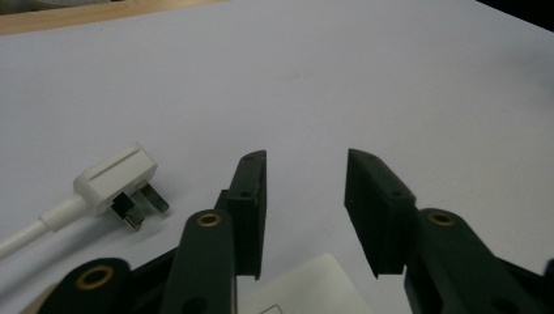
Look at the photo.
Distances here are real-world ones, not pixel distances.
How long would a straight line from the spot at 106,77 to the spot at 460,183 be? About 290 millimeters.
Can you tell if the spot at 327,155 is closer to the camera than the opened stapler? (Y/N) I can't find the opened stapler in this picture.
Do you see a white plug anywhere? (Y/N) Y.
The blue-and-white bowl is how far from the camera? I don't see a blue-and-white bowl.
